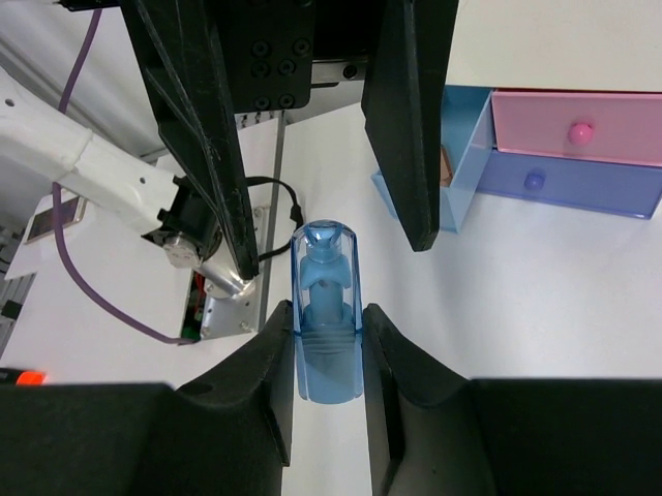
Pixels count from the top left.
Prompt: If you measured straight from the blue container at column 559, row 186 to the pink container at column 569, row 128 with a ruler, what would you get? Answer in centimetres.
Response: 8.7

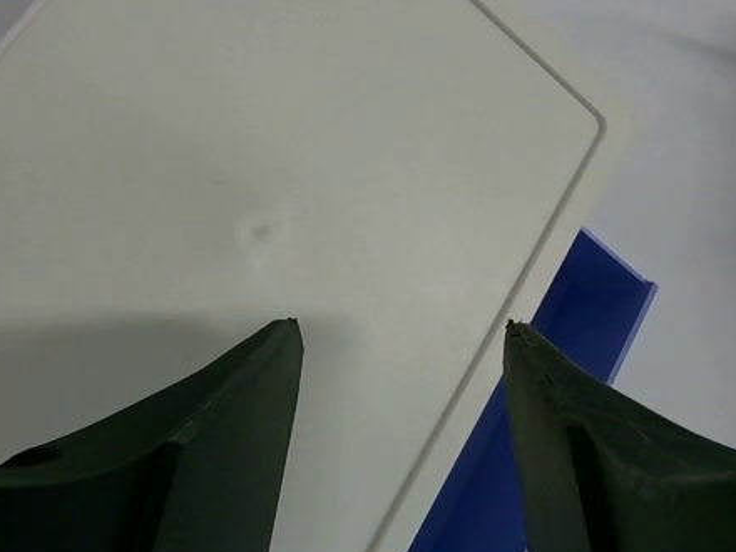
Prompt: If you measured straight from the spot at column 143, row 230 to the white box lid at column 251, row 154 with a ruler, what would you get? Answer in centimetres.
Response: 3.6

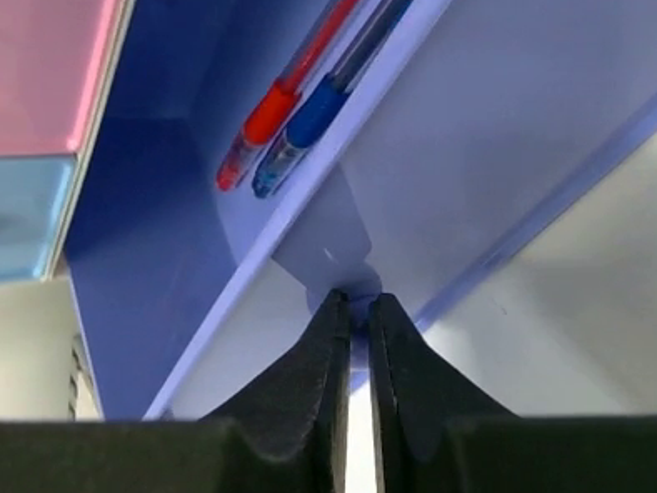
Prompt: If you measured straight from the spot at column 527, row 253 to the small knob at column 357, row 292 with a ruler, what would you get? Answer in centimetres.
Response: 4.7

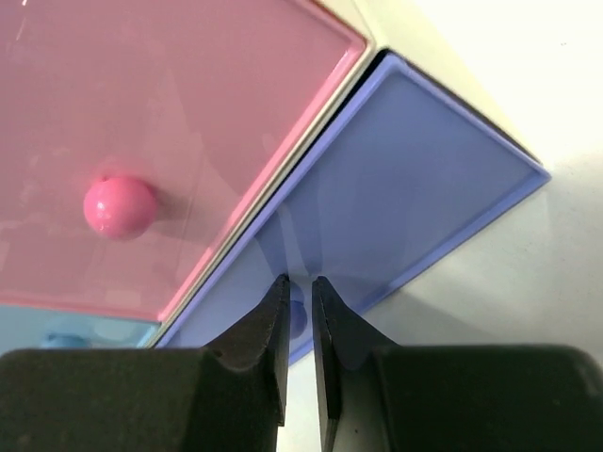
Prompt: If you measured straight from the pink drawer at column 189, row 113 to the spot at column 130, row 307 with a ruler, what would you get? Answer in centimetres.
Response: 10.3

